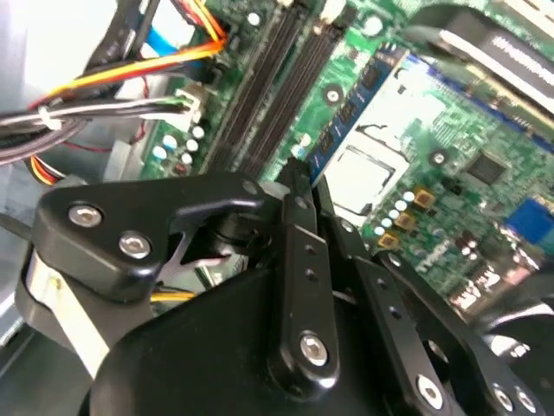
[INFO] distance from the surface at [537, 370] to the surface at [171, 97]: 21.6 cm
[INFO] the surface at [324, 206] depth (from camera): 14.1 cm
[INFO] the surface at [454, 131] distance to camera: 19.7 cm
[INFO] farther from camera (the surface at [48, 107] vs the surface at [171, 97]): The surface at [171, 97]
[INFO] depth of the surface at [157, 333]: 6.1 cm
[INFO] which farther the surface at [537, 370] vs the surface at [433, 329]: The surface at [537, 370]
